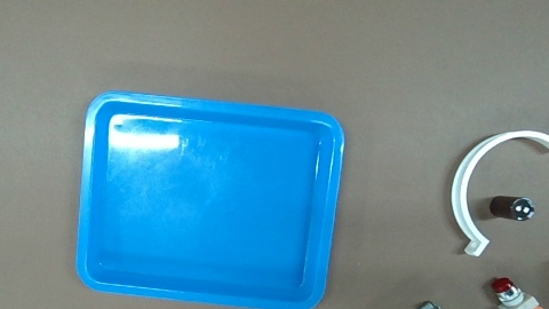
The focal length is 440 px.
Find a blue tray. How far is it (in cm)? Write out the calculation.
Pixel: (207, 200)
Opposite edges: (81, 189), (334, 214)
Size in pixels = sqrt((334 - 81)**2 + (214 - 189)**2) = 254 px
True size ~ 33.3 cm
Distance = focal length * true size / size in pixels = 440 * 33.3 / 254 = 57.7 cm
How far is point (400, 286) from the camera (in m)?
0.617
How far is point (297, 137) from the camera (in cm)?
59.5
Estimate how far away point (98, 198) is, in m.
0.600
